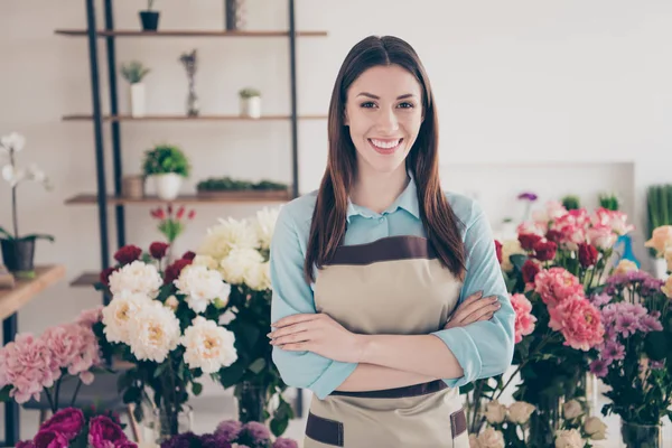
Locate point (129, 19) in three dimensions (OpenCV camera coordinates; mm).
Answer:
(-1132, -1119, 4336)

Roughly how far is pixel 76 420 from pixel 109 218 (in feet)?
10.6

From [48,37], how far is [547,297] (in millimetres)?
3522

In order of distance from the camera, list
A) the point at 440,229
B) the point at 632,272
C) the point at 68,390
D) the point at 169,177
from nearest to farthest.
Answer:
the point at 440,229 → the point at 632,272 → the point at 68,390 → the point at 169,177

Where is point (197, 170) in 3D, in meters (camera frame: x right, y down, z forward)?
(-0.78, -0.30, 4.44)

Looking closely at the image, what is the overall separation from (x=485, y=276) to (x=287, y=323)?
0.39m

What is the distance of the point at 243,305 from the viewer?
1808 millimetres

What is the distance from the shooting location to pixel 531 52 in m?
4.47

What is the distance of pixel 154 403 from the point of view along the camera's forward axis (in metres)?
1.75

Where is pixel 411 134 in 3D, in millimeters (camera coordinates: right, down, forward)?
(142, -168, 1492)

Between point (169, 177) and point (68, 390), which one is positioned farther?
point (169, 177)

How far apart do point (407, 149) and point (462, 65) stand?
10.1ft

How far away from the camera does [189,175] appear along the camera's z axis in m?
4.41

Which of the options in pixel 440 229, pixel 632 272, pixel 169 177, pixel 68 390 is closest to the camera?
pixel 440 229

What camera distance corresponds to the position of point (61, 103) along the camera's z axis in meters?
4.37

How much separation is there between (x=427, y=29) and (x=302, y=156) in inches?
39.0

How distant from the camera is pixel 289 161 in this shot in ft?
14.6

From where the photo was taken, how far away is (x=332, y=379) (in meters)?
1.45

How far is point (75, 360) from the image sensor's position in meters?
1.65

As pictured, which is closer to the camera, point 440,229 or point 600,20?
point 440,229

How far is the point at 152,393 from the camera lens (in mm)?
1777

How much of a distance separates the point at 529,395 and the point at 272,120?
2.90 meters
